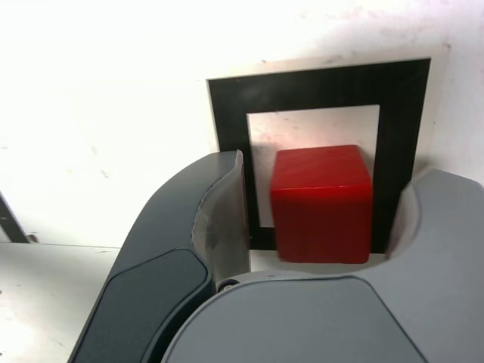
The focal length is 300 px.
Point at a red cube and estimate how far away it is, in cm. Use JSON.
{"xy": [321, 190], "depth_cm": 11.3}
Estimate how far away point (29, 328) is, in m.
0.303
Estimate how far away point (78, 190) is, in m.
0.195
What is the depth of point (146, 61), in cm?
14.4
